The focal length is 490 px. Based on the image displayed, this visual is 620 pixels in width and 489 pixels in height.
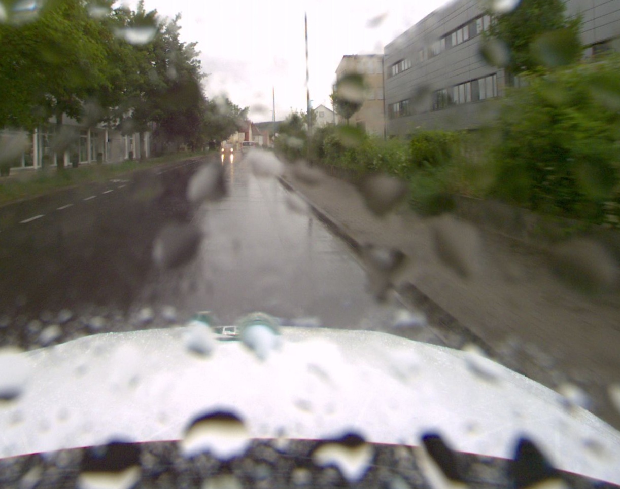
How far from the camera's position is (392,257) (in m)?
6.38

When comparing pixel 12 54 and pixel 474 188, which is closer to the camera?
pixel 474 188

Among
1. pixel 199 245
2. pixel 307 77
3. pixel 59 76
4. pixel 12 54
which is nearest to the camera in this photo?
pixel 199 245

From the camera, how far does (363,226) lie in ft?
28.3

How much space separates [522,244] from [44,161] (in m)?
28.7

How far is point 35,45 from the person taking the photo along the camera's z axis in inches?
403

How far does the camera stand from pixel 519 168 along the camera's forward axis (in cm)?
653

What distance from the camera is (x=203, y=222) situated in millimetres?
9454

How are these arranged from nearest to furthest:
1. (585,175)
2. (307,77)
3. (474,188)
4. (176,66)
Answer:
(585,175) < (474,188) < (307,77) < (176,66)

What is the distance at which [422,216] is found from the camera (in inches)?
371

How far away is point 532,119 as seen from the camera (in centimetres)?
599

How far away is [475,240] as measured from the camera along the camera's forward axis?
23.8ft

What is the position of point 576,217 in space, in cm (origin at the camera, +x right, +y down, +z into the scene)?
(289, -37, 609)

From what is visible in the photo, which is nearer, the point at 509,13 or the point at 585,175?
the point at 585,175

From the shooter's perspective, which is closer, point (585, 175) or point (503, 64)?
point (585, 175)

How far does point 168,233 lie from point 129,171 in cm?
1848

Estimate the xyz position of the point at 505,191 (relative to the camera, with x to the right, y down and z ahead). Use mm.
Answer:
(2693, -799, 7514)

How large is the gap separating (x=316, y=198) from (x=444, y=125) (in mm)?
3672

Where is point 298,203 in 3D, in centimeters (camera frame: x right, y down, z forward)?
(-33, -104, 1260)

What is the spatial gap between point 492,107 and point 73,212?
8.61 meters

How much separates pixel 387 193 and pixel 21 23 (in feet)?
30.2

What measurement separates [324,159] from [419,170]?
37.9 ft

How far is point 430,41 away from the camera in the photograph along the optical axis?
4015 cm
